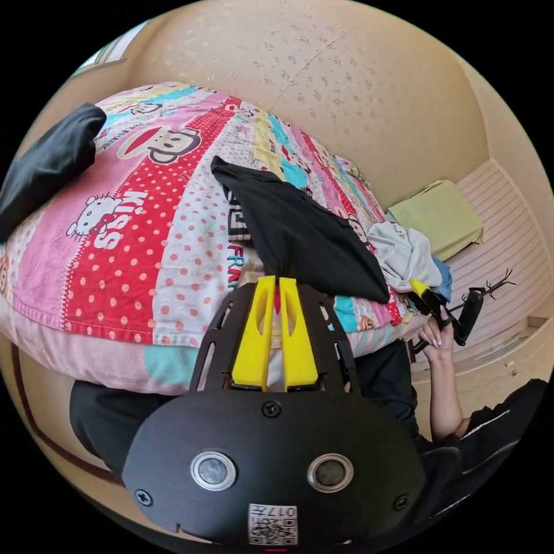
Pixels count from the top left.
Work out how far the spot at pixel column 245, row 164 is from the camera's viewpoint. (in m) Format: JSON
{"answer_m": 0.327}
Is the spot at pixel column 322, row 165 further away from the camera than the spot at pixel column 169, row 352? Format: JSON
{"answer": true}
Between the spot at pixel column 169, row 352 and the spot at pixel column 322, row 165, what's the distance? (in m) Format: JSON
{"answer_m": 1.059}
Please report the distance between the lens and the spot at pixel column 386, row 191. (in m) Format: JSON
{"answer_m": 1.494}
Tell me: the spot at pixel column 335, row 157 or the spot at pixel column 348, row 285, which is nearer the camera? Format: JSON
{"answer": "spot at pixel column 348, row 285"}
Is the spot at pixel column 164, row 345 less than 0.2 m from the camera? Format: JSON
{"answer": true}
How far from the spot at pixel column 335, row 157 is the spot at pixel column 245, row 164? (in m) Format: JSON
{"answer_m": 1.280}
